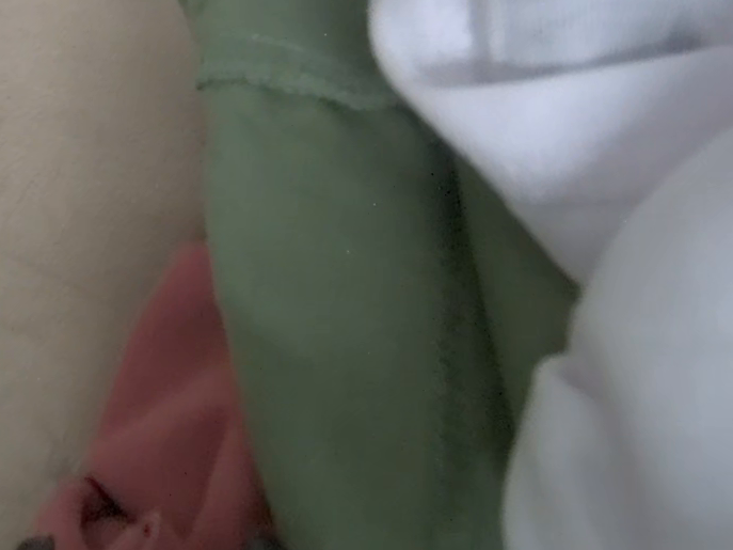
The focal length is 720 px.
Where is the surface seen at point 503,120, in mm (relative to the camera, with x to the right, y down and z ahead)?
(15, -18, 92)

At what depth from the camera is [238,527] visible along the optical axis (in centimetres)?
9.3

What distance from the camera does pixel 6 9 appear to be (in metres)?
0.142

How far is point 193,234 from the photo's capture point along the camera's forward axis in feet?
0.514

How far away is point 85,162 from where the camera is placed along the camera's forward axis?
0.146m

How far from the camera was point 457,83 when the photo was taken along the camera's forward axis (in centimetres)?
9.5

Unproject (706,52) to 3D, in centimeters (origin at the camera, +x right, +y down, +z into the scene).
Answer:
(3.5, -2.3, 9.0)

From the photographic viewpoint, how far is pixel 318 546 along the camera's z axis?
0.089 meters

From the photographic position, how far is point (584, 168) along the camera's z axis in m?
0.092

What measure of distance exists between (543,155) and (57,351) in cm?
9.6

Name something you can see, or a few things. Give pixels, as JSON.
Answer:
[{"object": "olive-green garment", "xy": [335, 238]}]

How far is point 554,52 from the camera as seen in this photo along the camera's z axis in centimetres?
9.4

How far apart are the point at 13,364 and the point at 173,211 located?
0.046 meters
